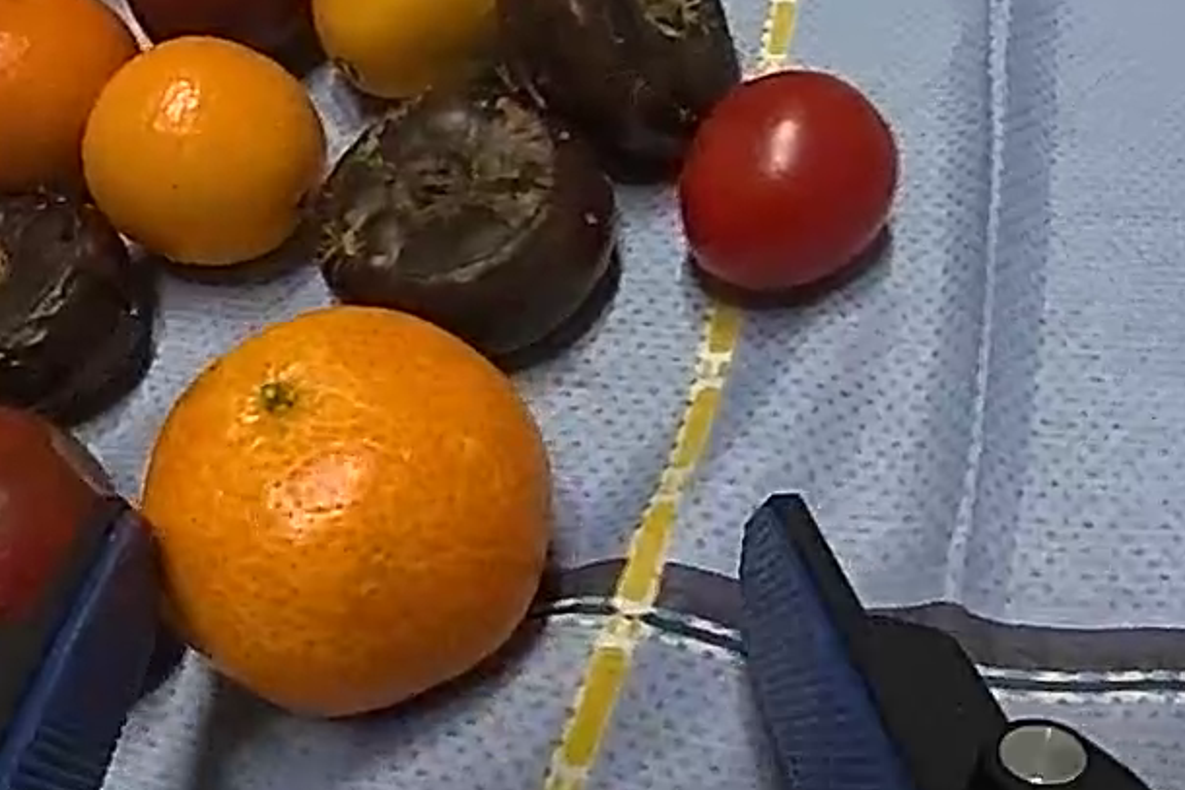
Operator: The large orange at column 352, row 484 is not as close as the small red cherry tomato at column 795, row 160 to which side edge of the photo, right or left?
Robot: right
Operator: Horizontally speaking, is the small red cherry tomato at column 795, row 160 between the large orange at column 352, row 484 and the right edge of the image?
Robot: yes
